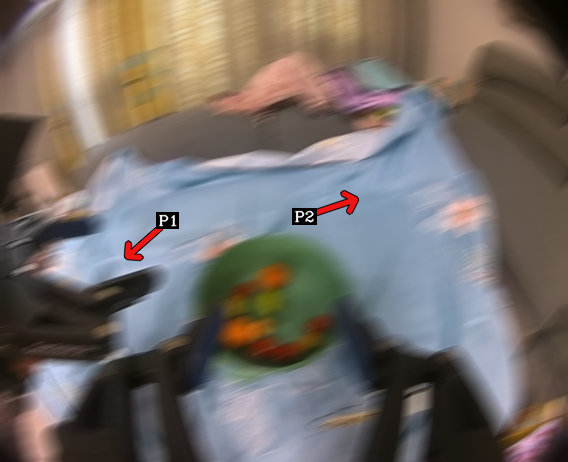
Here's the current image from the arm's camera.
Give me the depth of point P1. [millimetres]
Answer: 390
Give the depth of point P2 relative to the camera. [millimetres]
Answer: 518
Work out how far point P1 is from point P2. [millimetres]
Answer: 555
